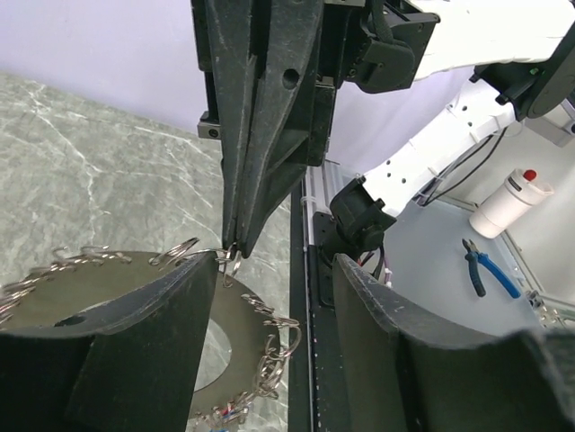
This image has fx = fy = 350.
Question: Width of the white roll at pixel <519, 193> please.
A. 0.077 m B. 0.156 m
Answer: A. 0.077 m

